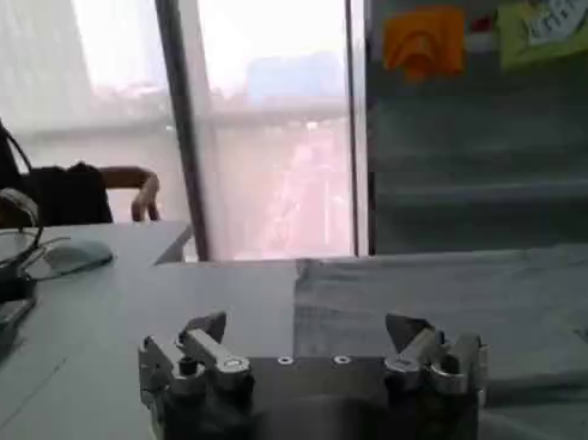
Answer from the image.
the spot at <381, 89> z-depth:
131.1cm
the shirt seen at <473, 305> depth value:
41.2cm
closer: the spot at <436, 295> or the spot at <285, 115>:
the spot at <436, 295>
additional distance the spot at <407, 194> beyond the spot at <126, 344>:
63.0cm
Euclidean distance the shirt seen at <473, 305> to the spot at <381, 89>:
104.4cm
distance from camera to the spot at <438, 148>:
136.0cm
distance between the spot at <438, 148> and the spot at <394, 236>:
34.2cm
